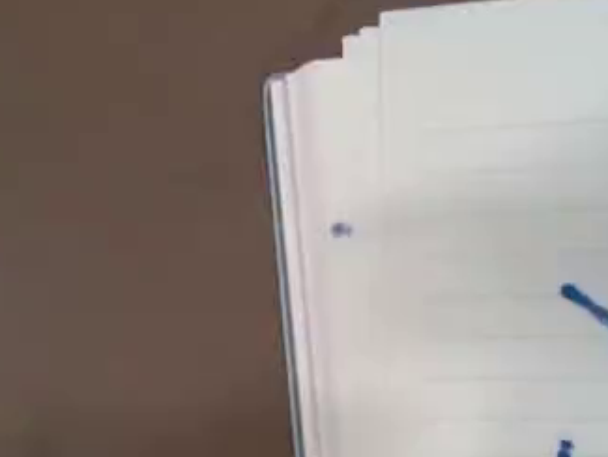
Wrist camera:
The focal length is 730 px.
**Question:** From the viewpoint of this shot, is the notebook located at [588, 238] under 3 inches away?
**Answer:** no

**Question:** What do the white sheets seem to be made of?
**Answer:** Paper.

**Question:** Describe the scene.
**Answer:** Part of an open notebook with white, faintly lined pages lies on a plain brown surface. A few blue marks are visible on the pages, and the image is somewhat blurry.

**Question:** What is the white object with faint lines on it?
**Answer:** It looks like an open notebook with lined pages.

